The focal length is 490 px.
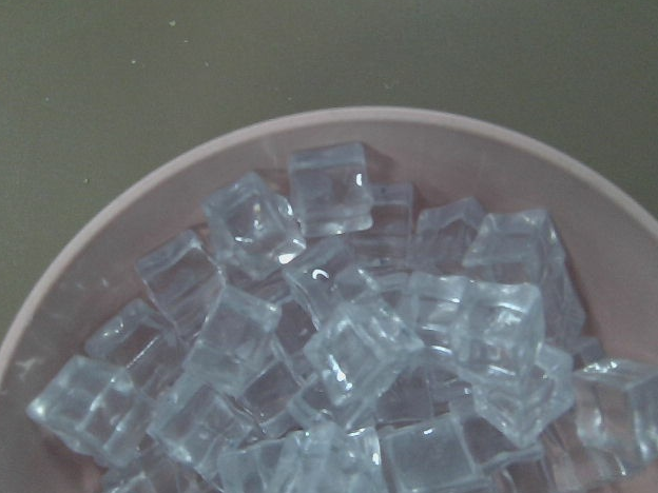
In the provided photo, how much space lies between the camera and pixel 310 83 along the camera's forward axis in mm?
223

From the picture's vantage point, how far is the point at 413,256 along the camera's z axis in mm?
163

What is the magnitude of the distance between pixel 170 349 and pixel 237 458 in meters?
0.039

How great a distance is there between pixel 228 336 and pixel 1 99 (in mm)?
169

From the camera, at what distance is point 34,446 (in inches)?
5.14

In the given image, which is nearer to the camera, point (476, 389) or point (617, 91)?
point (476, 389)

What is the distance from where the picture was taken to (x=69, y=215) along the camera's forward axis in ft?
0.721

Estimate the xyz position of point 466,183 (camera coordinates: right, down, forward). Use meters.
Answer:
(0.042, -0.019, 0.150)

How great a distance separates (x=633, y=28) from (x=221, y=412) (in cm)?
24.0

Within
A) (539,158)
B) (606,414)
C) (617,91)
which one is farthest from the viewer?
(617,91)

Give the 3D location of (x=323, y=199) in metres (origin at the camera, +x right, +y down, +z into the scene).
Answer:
(-0.002, -0.014, 0.146)

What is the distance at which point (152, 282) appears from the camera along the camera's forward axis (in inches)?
5.86

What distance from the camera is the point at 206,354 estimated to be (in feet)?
0.490

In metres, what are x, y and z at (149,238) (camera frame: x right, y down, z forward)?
(-0.052, -0.002, 0.141)

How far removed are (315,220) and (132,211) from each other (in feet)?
0.170

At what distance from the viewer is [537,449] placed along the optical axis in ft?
0.517

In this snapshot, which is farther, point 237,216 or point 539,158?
point 237,216

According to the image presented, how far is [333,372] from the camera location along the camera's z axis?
15.6 centimetres

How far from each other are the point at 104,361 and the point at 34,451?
0.028m

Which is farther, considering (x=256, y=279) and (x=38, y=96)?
(x=38, y=96)

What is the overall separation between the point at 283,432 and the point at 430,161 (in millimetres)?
96

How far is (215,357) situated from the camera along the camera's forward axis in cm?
15.0

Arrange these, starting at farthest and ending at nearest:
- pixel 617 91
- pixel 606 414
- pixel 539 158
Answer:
1. pixel 617 91
2. pixel 606 414
3. pixel 539 158
